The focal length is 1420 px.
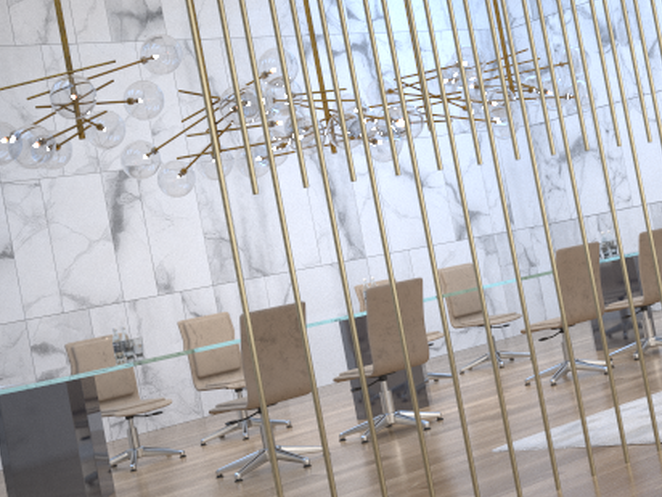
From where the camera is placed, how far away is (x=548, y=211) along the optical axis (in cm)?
1758

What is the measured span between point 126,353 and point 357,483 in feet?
8.52

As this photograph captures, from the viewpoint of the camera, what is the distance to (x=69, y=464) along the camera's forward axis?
9.18 meters

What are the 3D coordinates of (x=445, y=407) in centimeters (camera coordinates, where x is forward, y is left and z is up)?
(1058, -85, -118)

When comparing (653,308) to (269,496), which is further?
(653,308)

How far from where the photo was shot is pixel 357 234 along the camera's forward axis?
15723 mm

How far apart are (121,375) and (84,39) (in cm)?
410

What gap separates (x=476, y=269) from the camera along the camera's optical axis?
6.10 meters

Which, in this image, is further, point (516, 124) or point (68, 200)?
point (68, 200)

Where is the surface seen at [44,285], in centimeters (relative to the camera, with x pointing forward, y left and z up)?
(1343, 258, -33)

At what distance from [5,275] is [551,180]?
711cm

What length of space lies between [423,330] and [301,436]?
4.96ft

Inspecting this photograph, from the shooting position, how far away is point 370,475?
25.9 feet

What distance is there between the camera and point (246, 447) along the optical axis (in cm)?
1065

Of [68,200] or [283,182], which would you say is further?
[283,182]

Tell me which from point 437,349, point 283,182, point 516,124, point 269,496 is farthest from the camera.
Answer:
point 437,349

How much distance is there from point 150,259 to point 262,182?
1.59 meters

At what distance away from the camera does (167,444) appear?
480 inches

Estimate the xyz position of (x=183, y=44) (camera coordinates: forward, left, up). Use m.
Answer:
(14.68, 1.47, 2.07)

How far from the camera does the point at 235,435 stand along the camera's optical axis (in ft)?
38.7

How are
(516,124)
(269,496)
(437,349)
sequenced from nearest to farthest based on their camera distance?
1. (269,496)
2. (516,124)
3. (437,349)

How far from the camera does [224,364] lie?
11854 millimetres

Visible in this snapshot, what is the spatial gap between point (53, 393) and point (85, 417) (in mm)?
251
